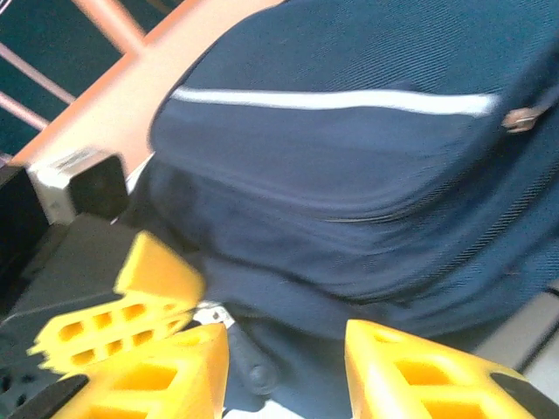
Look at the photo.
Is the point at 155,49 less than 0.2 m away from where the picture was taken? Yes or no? No
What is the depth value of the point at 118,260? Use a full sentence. The point at 118,260 has a depth from the camera of 14 cm.
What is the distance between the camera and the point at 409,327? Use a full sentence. In camera coordinates, the point at 409,327 has a depth of 13 cm.
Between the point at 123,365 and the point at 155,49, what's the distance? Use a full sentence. The estimated distance from the point at 155,49 to the point at 123,365 is 58 cm.
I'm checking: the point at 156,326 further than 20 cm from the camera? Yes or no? No
